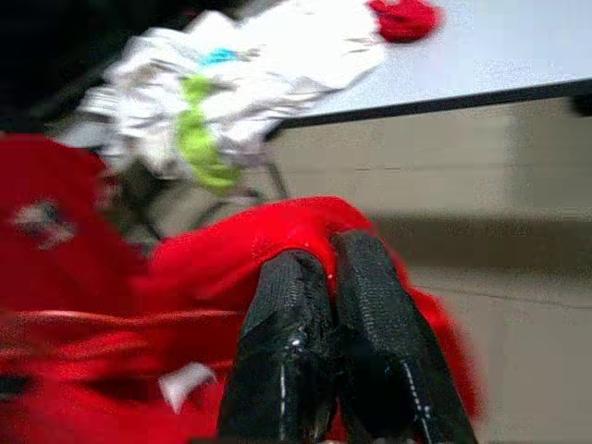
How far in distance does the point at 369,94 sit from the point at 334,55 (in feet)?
0.36

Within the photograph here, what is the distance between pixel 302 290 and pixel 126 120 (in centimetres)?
68.8

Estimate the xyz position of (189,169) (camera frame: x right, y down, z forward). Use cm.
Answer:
(-16.9, -7.6, 58.2)

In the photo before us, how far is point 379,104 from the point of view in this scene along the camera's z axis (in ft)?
1.45

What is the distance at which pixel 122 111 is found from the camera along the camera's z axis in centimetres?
66.5

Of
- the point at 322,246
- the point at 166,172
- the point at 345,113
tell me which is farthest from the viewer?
the point at 166,172

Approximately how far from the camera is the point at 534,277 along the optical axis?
0.92 meters

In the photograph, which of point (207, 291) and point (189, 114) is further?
point (189, 114)

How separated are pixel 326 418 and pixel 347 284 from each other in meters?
0.02

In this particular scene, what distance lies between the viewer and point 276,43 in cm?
58.8

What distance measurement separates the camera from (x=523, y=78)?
1.217ft

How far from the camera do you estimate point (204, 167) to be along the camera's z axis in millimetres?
574

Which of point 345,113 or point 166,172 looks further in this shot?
point 166,172

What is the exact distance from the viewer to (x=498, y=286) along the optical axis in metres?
0.94

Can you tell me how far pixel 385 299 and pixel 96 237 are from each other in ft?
2.87

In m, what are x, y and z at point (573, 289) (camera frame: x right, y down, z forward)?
(0.663, 0.172, 0.870)

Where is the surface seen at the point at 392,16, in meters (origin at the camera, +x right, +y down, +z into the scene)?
(0.158, -0.329, 0.594)

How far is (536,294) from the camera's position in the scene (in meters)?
0.89

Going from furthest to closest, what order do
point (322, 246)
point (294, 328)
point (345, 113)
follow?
1. point (345, 113)
2. point (322, 246)
3. point (294, 328)

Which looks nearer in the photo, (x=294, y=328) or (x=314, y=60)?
(x=294, y=328)

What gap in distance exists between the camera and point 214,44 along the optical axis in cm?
67.3

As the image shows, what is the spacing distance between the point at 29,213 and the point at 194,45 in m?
0.47

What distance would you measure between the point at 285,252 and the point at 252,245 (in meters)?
0.01
